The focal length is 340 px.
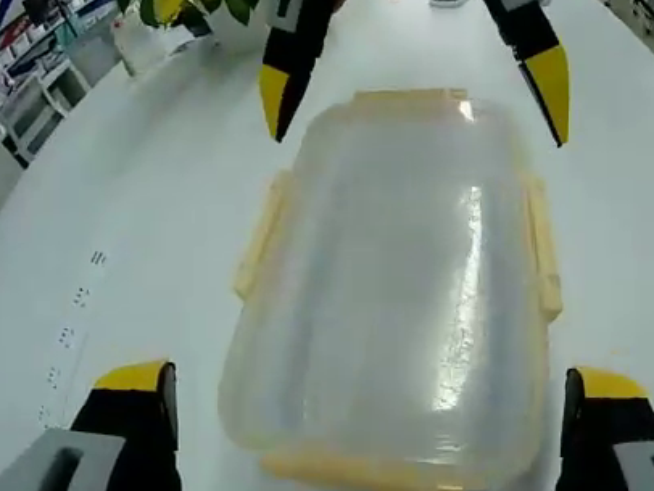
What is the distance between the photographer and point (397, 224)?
0.691ft

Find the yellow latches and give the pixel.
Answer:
(545, 245)

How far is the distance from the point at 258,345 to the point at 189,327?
2.25 inches

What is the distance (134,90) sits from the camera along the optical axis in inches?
20.73

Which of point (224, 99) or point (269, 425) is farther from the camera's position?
point (224, 99)

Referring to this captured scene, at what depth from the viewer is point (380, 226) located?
0.21 metres

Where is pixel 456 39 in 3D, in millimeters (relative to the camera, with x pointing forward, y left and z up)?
(321, -145, 238)

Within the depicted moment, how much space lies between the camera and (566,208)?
180 millimetres

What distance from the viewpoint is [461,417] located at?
14.0cm

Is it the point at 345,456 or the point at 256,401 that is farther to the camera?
the point at 256,401

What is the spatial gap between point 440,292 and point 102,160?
1.535 ft

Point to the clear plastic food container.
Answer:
(397,295)

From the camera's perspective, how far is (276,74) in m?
0.17

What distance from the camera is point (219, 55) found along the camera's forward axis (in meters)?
0.47

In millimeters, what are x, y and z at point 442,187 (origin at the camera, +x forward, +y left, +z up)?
(216, -76, 38)

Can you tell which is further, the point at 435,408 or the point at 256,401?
the point at 256,401

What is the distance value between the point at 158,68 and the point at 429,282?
65.6cm

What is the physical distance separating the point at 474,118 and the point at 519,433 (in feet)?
0.75

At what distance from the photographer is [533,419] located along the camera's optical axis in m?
0.13
